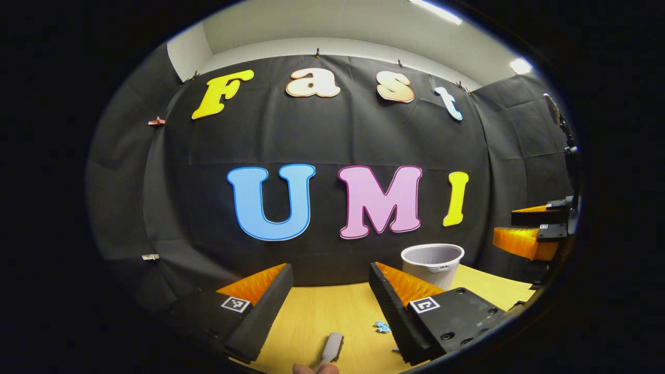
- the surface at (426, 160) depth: 23.6in.
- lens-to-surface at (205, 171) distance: 21.8in.
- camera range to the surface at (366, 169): 23.3in.
